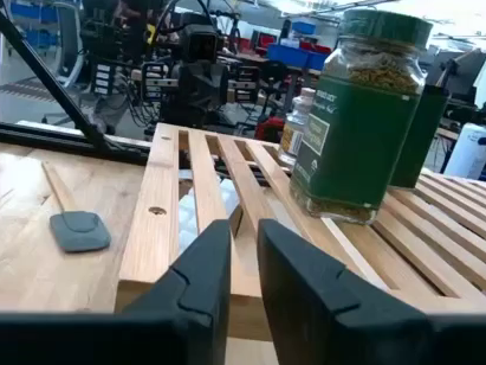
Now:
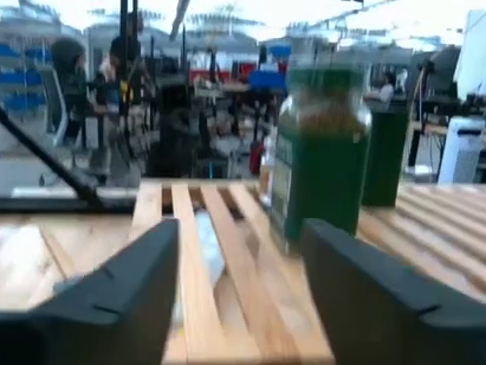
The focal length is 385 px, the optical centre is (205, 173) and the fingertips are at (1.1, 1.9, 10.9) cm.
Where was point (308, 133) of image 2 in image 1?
[356, 84]
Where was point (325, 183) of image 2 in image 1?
[363, 142]
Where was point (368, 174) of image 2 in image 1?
[403, 146]
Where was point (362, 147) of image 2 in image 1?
[409, 110]
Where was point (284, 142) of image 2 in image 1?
[324, 95]
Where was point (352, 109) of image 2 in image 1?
[407, 68]
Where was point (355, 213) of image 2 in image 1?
[384, 183]
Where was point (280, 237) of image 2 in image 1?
[302, 194]
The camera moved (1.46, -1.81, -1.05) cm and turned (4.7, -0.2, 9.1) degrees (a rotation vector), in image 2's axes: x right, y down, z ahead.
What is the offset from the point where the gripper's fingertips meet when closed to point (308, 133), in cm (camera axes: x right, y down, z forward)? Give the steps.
In image 1: (356, 84)
Lens distortion: small
Without the rotation = (356, 84) rotated by (-4.7, 0.2, -9.1) degrees = (342, 94)
Disparity in y = 94 - 133 = -39 px
Pixels from centre = 94 - 173 = -79 px
Depth = (focal length * move down - pixels from centre * move ahead) / disparity = (385 * (-1.81) - (-79) * (-1.05)) / (-39) = (-696.85 - 82.95) / (-39) = -779.8 / (-39) = 20.0 cm
Right of the camera = (x - centre x) * depth / focal length = (308 - 205) * 20.0 / 385 = 5.4 cm
Down from the camera = (y - centre y) * depth / focal length = (133 - 173) * 20.0 / 385 = -2.1 cm
Offset = (right, down, depth) - fingertips = (5.4, -2.1, 20.0) - (1.1, 1.9, 10.9) = (4.3, -4.0, 9.1) cm
Between the fingers? no
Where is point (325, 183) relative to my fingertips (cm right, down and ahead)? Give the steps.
In image 1: (363, 142)
Lens distortion: small
Without the rotation = (363, 142) rotated by (-4.7, 0.2, -9.1) degrees = (359, 149)
Disparity in x = 359 - 325 = 34 px
Pixels from centre = 359 - 205 = 154 px
Depth = (focal length * move right - pixels from centre * move ahead) / disparity = (385 * 1.46 - 154 * (-1.05)) / 34 = (562.1 - (-161.7)) / 34 = 723.8 / 34 = 21.3 cm
Right of the camera = (x - centre x) * depth / focal length = (325 - 205) * 21.3 / 385 = 6.6 cm
Down from the camera = (y - centre y) * depth / focal length = (183 - 173) * 21.3 / 385 = 0.6 cm
Offset = (right, down, depth) - fingertips = (6.6, 0.6, 21.3) - (1.1, 1.9, 10.9) = (5.5, -1.3, 10.4) cm
Between the fingers? no
